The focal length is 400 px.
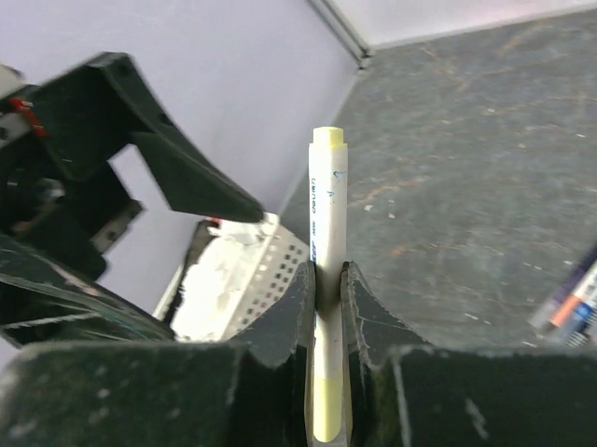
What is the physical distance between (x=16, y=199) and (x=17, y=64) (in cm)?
43.2

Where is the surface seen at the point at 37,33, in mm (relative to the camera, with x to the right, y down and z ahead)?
(-329, -242, 542)

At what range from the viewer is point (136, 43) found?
0.608m

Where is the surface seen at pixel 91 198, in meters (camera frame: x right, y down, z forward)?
(-0.120, -0.014, 0.246)

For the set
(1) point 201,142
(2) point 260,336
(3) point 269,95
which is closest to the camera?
(2) point 260,336

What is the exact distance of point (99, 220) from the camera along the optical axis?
0.830ft

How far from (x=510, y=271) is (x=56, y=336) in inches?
14.69

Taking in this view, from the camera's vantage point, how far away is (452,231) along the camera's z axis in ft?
1.484

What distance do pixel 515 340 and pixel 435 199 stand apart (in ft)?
0.651

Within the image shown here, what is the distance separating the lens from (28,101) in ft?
0.661

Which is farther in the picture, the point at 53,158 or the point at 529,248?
the point at 529,248

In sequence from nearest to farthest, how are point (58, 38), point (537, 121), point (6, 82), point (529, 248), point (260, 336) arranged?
1. point (260, 336)
2. point (6, 82)
3. point (529, 248)
4. point (537, 121)
5. point (58, 38)

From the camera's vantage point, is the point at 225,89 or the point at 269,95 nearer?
the point at 225,89

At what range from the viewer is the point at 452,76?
0.574 meters

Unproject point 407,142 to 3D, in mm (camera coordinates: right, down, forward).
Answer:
(160, -119, 578)

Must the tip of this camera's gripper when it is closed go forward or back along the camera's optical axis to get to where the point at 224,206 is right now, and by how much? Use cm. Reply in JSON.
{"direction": "forward", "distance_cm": 10.6}

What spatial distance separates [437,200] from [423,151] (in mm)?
91

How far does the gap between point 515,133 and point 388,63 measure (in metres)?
0.327

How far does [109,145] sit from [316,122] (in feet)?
2.030

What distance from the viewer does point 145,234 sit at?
0.668 meters

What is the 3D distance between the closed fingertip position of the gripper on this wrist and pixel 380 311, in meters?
0.055

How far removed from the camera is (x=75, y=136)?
0.221 meters

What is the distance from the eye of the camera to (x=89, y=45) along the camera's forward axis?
0.575 m

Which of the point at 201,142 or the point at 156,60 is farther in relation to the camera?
the point at 201,142

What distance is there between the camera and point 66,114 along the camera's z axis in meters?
0.217

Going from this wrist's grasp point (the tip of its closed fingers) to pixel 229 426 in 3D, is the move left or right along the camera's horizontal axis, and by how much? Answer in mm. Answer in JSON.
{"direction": "left", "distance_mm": 17}

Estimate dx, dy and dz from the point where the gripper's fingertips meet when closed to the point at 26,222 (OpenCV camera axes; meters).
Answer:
(-0.146, -0.018, 0.063)
